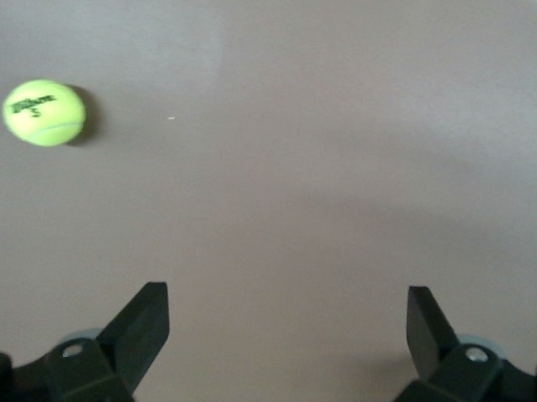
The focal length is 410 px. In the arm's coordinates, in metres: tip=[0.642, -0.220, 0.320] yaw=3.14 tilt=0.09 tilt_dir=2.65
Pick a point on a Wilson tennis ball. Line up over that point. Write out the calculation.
Wilson tennis ball: pixel (43, 111)
Going straight down, the gripper lands at: (284, 172)
Error right in the image ≈ -0.237 m
Error up in the image ≈ 0.080 m
Image right, in the arm's axes = (cos(yaw), sin(yaw)) = (cos(3.14), sin(3.14)) = (-1.000, 0.002)
Image up, in the arm's axes = (-sin(yaw), cos(yaw)) = (-0.002, -1.000)
Move = error right × image right + error up × image up = -0.237 × (-1.000, 0.002) + 0.080 × (-0.002, -1.000) = (0.237, -0.080) m
Target = tip + move = (0.642, -0.220) + (0.237, -0.080) = (0.879, -0.300) m
Distance to move = √(0.237² + (-0.080)²) = 0.250 m
Already lined up (within 0.02 m)? 0.250 ≥ 0.02, so no
